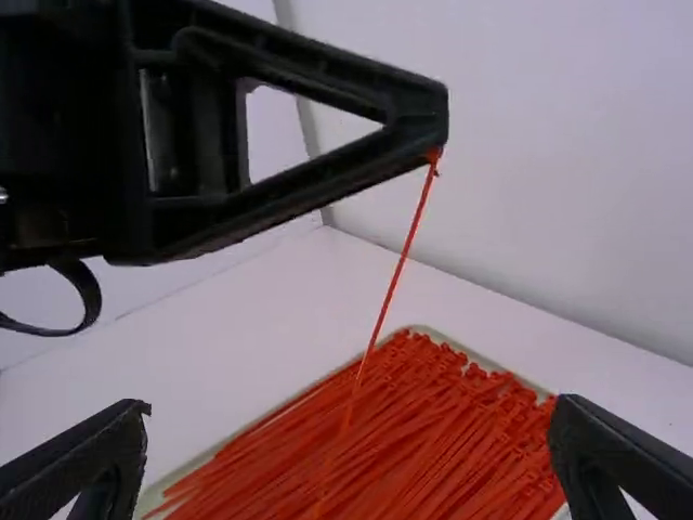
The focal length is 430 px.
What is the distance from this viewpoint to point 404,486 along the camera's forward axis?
0.354 metres

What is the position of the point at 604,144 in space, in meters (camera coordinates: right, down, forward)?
(0.267, -0.125, 0.437)

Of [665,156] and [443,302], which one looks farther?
[443,302]

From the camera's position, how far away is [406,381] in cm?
45.7

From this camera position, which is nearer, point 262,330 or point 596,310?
point 596,310

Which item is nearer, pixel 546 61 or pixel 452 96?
pixel 546 61

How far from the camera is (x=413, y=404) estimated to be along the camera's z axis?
426mm

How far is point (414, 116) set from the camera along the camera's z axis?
0.104m

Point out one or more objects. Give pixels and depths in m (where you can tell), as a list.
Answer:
- tray (426,328): 0.548 m
- single red cable tie (392,283)

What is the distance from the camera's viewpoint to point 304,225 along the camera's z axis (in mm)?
909

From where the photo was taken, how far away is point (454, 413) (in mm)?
407

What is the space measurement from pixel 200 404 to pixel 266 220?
46.2 cm

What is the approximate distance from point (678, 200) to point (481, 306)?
9.99 inches

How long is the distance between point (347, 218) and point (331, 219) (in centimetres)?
5.5

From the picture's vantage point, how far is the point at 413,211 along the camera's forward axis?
0.720 m

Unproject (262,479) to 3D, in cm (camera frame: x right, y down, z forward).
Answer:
(-7.9, 19.8, 39.0)

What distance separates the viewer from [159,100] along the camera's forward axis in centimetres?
10.1

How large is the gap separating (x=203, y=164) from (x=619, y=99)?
44.8 cm
